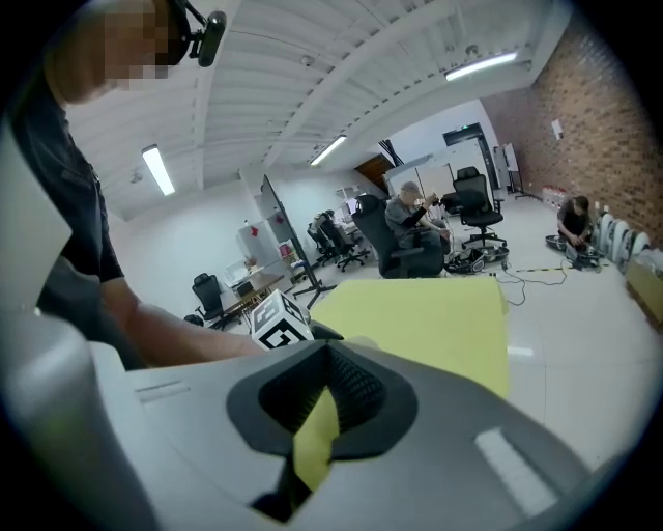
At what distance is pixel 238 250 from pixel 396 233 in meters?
2.945

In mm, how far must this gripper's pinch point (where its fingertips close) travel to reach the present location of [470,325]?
357

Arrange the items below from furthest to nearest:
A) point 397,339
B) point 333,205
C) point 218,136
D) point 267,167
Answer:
1. point 333,205
2. point 267,167
3. point 218,136
4. point 397,339

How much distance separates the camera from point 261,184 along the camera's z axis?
3.172 metres

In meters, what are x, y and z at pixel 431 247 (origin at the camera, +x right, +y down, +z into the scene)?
(0.881, -0.140, 1.251)

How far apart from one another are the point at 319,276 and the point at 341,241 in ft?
2.984

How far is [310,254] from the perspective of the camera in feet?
12.706

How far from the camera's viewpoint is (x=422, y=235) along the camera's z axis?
4.639 ft

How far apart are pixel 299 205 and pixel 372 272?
2.516 meters

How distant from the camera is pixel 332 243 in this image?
3030 millimetres

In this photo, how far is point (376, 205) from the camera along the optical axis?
4.696 feet

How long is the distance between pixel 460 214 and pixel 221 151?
12.749ft

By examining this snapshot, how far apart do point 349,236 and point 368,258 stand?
64.7 centimetres

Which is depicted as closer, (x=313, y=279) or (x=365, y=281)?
(x=365, y=281)

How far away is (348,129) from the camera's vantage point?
2.953m

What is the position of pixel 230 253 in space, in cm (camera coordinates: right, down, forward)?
(-206.3, -19.2, 283.7)

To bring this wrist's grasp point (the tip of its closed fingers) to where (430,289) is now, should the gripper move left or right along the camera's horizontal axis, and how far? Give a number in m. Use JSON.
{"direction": "right", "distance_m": 0.316}

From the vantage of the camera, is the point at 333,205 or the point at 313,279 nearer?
the point at 313,279

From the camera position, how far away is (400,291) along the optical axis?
0.505 m

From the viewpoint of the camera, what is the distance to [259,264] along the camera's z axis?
273.5 centimetres

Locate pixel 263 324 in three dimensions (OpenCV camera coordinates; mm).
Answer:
(-96, 85, 200)

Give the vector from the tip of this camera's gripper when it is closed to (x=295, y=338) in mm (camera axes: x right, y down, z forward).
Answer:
(-45, 54, 100)

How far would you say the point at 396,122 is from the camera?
2624 millimetres

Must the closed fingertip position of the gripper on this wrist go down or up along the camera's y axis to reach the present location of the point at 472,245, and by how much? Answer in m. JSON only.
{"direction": "up", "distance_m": 0.303}

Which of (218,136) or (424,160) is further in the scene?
(424,160)

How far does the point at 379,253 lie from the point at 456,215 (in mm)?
3489

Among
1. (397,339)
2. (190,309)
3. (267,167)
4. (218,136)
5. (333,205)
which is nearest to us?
(397,339)
